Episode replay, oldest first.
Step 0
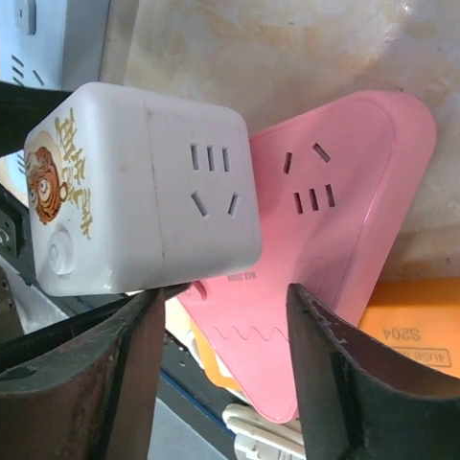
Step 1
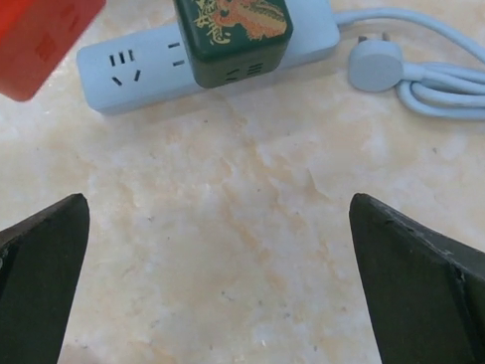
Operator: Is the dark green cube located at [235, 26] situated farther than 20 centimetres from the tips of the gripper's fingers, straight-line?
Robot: no
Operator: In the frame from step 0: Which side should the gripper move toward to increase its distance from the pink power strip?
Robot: left
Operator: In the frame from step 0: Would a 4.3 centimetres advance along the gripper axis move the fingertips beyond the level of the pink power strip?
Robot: yes
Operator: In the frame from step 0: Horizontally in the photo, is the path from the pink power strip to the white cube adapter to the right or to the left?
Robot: left
